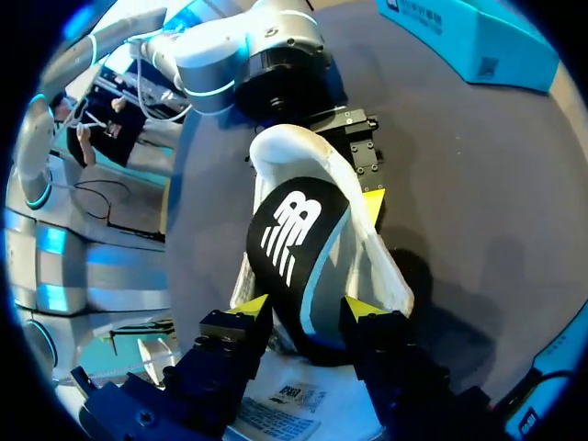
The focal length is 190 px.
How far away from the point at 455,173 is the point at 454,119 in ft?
0.262

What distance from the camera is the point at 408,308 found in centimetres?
9.1

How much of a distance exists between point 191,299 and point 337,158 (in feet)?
1.101

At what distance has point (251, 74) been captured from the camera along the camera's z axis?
95 millimetres

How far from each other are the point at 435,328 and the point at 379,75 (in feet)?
1.114

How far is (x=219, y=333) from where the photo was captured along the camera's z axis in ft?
0.231

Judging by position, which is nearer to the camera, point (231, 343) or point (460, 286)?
point (231, 343)

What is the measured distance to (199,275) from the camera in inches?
11.16

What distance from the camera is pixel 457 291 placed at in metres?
0.142

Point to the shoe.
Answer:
(377, 266)

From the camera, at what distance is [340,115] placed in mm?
143

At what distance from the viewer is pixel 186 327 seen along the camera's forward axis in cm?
28.7

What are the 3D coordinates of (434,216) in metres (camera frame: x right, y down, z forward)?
(0.128, -0.010, 0.165)

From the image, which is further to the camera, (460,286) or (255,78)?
(460,286)

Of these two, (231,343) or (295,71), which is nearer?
(231,343)

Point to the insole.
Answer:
(294,239)

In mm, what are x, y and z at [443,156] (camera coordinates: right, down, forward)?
(152, -78, 167)

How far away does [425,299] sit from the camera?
0.155 meters

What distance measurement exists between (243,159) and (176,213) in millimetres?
202
